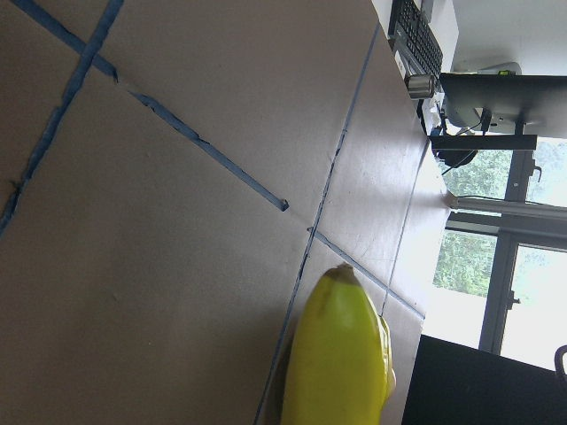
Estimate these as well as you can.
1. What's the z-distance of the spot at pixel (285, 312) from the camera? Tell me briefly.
Its depth is about 58.5 centimeters.
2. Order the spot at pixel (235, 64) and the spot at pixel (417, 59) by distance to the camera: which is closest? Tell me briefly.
The spot at pixel (235, 64).
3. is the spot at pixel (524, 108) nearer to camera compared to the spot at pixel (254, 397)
no
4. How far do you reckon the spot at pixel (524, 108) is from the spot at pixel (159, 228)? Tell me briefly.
Close to 98.6 centimeters.
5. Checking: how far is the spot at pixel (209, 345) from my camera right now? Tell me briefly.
Looks like 45.9 centimeters.
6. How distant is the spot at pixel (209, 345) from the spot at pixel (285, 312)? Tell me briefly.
About 15.2 centimeters apart.
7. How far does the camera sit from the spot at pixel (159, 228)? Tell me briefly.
38.2 centimeters, roughly.
